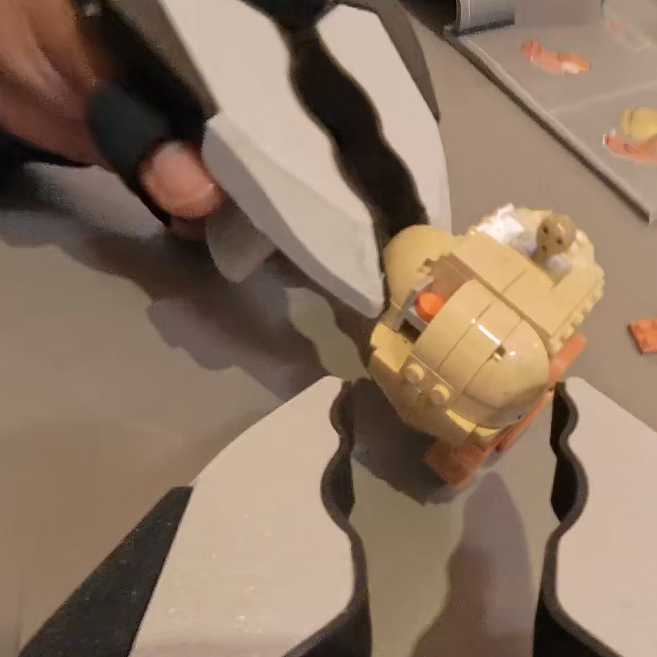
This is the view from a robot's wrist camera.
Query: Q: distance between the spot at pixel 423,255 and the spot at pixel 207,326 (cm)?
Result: They're about 12.3 cm apart.
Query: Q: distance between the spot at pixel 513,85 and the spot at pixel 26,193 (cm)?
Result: They're about 25.5 cm apart.
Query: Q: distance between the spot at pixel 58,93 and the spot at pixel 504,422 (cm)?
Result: They're about 16.1 cm apart.
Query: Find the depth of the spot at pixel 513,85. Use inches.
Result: I'd estimate 13.2 in.
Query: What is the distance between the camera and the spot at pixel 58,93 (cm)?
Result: Roughly 19.7 cm from the viewpoint.
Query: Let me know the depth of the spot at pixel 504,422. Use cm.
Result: Its depth is about 12.5 cm.
